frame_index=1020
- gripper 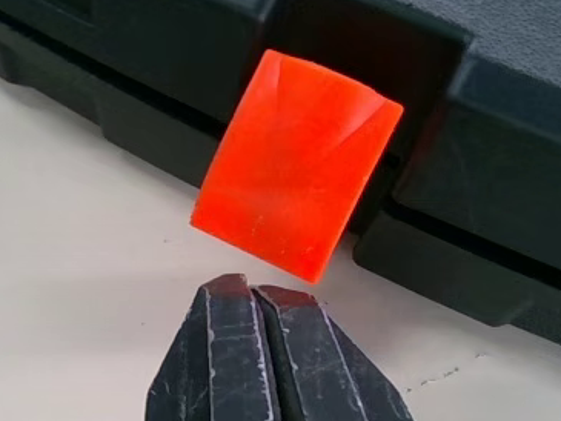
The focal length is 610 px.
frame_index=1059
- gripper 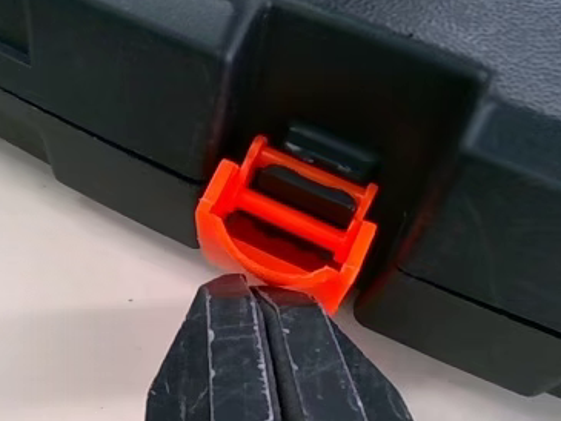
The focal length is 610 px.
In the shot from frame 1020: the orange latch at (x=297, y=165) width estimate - 2.7 centimetres
